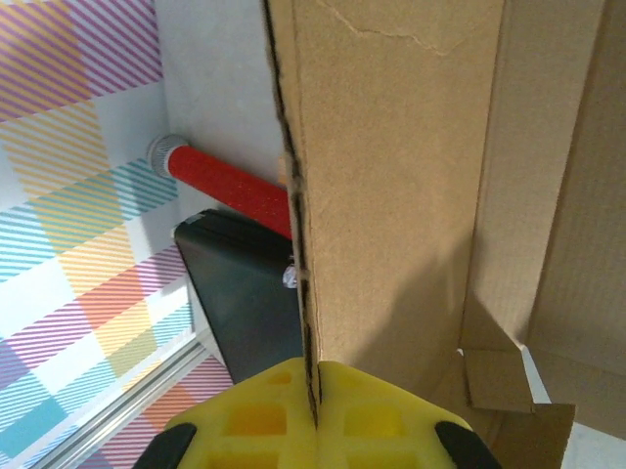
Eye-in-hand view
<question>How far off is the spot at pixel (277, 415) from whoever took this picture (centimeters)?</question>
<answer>The range from the camera to the spot at pixel (277, 415) is 7.1 cm.</answer>
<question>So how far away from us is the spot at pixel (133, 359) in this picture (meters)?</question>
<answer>The camera sees the spot at pixel (133, 359) at a depth of 0.701 m.</answer>
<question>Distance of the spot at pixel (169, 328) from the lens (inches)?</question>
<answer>From the lens, the spot at pixel (169, 328) is about 29.2 in away.</answer>
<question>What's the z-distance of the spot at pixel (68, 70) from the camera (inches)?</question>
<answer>The depth of the spot at pixel (68, 70) is 13.7 in.</answer>
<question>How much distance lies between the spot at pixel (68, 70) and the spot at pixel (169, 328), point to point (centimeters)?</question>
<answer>In the real scene, the spot at pixel (68, 70) and the spot at pixel (169, 328) are separated by 51.7 cm, point to point.</answer>
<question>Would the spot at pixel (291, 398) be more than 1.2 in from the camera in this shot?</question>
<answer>yes</answer>
